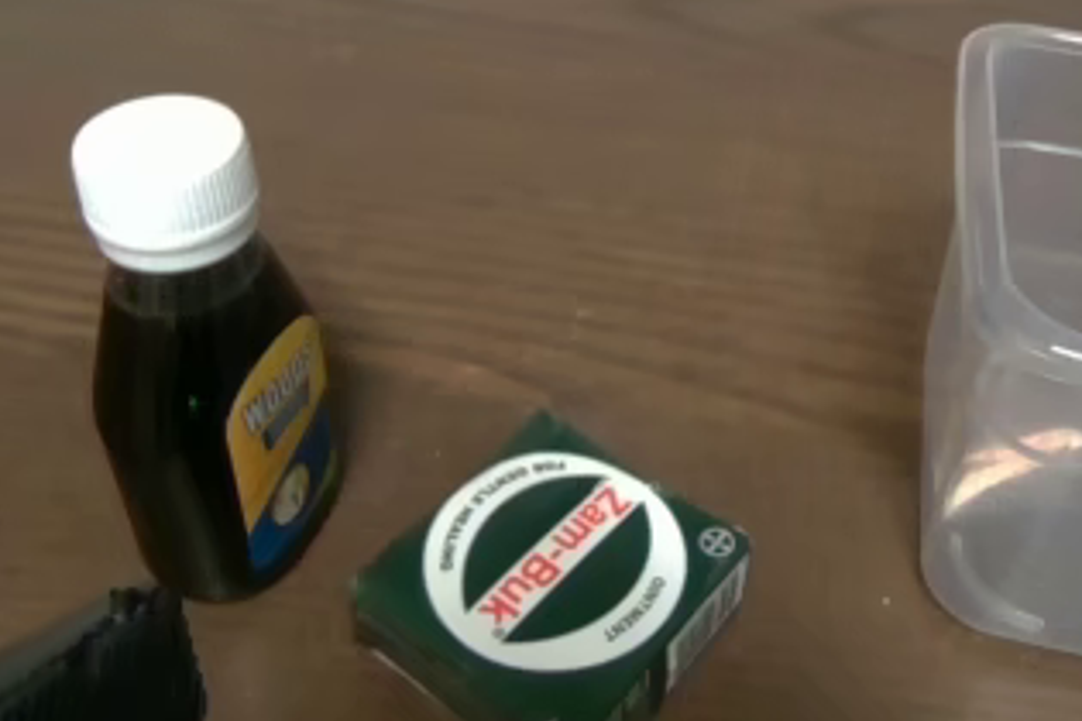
In the photo, the green Zam-Buk box at pixel [558, 595] appears, relative to the white cap at pixel [166, 180], more to the right.
Vertical direction of the green Zam-Buk box at pixel [558, 595] from the white cap at pixel [166, 180] in the frame: down
